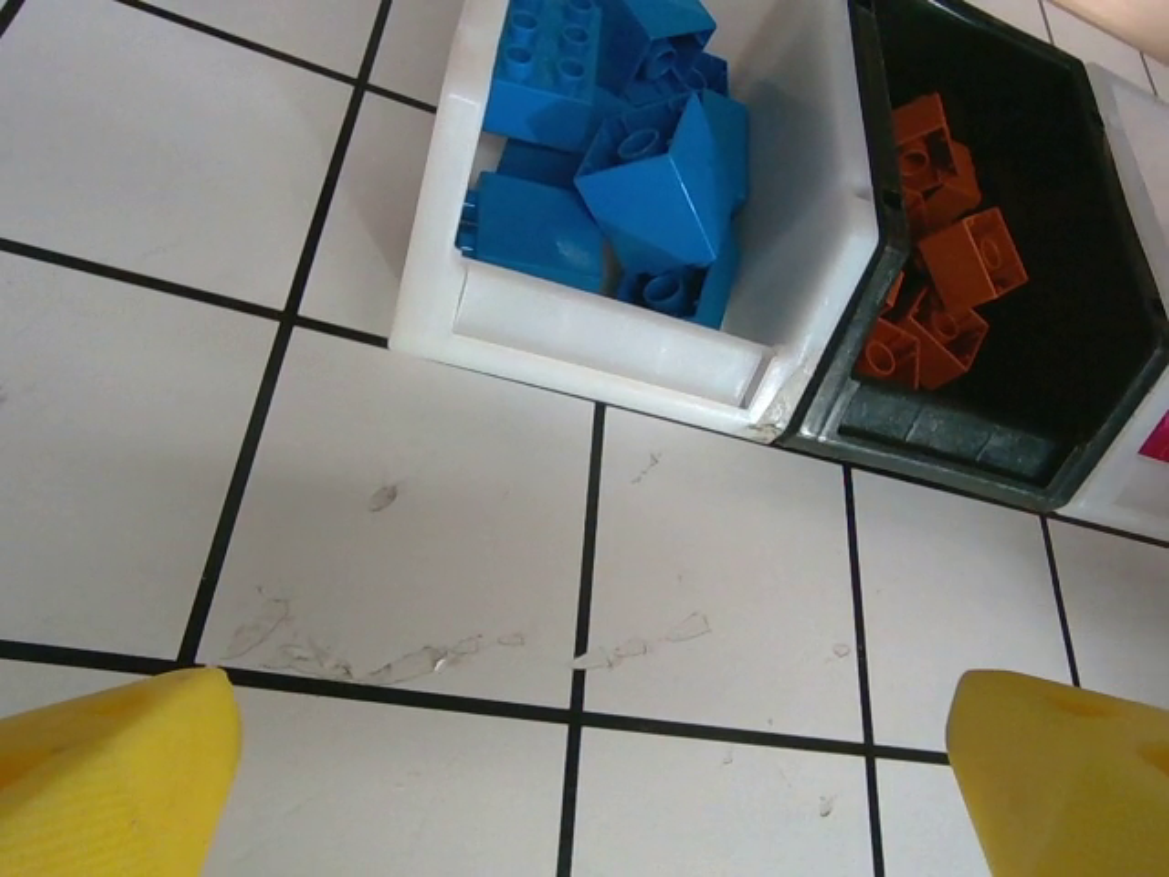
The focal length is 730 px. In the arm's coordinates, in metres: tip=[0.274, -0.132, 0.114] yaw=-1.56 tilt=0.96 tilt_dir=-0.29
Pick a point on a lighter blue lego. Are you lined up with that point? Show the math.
Lighter blue lego: pixel (525, 227)
Where the gripper would land if lowered vertically: (427, 739)
Gap right in the picture ≈ 0.009 m
Gap up in the picture ≈ 0.140 m
Picture right, in the arm's axes = (cos(yaw), sin(yaw)) = (cos(-1.56), sin(-1.56)) = (0.011, -1.000)
Picture up, in the arm's axes = (-sin(yaw), cos(yaw)) = (1.000, 0.011)
Move = gap right * picture right + gap up * picture up = 0.009 * (0.011, -1.000) + 0.140 * (1.000, 0.011) = (0.140, -0.007) m
Goal = tip + move = (0.274, -0.132) + (0.140, -0.007) = (0.414, -0.139) m
Length of the move = sqrt(0.140^2 + (-0.007)^2) = 0.140 m
Lined up (within 0.02 m)? 0.140 >= 0.02, so no
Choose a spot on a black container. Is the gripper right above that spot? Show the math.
Black container: pixel (1016, 433)
Where the gripper would land if lowered vertically: (427, 739)
Gap right in the picture ≈ 0.178 m
Gap up in the picture ≈ 0.095 m
Picture right, in the arm's axes = (cos(yaw), sin(yaw)) = (cos(-1.56), sin(-1.56)) = (0.011, -1.000)
Picture up, in the arm's axes = (-sin(yaw), cos(yaw)) = (1.000, 0.011)
Move = gap right * picture right + gap up * picture up = 0.178 * (0.011, -1.000) + 0.095 * (1.000, 0.011) = (0.097, -0.177) m
Goal = tip + move = (0.274, -0.132) + (0.097, -0.177) = (0.371, -0.309) m
Length of the move = sqrt(0.097^2 + (-0.177)^2) = 0.202 m
Lined up (within 0.02 m)? 0.202 >= 0.02, so no
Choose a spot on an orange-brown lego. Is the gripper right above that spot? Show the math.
Orange-brown lego: pixel (972, 256)
Where the gripper would land if lowered vertically: (427, 739)
Gap right in the picture ≈ 0.174 m
Gap up in the picture ≈ 0.164 m
Picture right, in the arm's axes = (cos(yaw), sin(yaw)) = (cos(-1.56), sin(-1.56)) = (0.011, -1.000)
Picture up, in the arm's axes = (-sin(yaw), cos(yaw)) = (1.000, 0.011)
Move = gap right * picture right + gap up * picture up = 0.174 * (0.011, -1.000) + 0.164 * (1.000, 0.011) = (0.166, -0.172) m
Goal = tip + move = (0.274, -0.132) + (0.166, -0.172) = (0.440, -0.304) m
Length of the move = sqrt(0.166^2 + (-0.172)^2) = 0.239 m
Lined up (within 0.02 m)? 0.239 >= 0.02, so no
